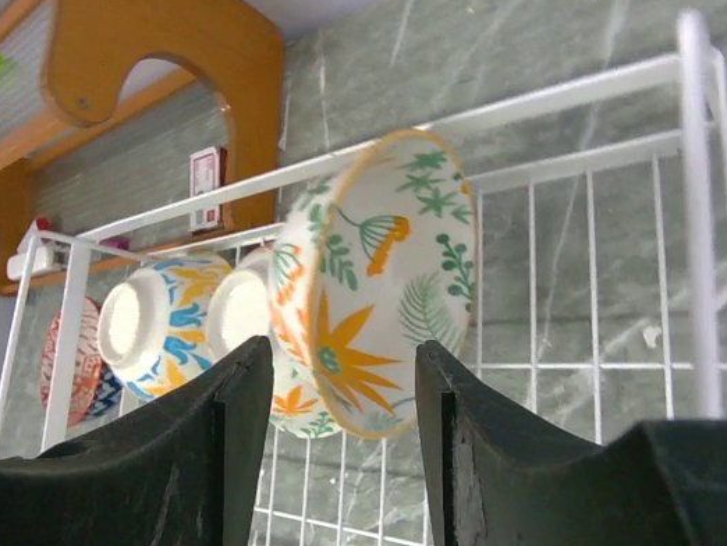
Input: Estimate the distance between the camera and the surface at (571, 500). Roughly is fine.
Output: 0.05 m
Input: depth check: the surface at (447, 457) vs the surface at (617, 184), which is farther
Output: the surface at (617, 184)
Input: What distance is there between the surface at (460, 82) and the surface at (571, 500)? Roughly is fine.
Output: 0.33 m
Input: Can you tell if the surface at (378, 243) is more than 0.6 m away from the camera?
Output: nope
Input: Which of the surface at (460, 82) and the surface at (315, 272) is at the greater distance from the camera?
Output: the surface at (460, 82)
Input: I'd like to know the distance between the surface at (315, 272) and the surface at (617, 184). Roughly is fine.
Output: 0.18 m
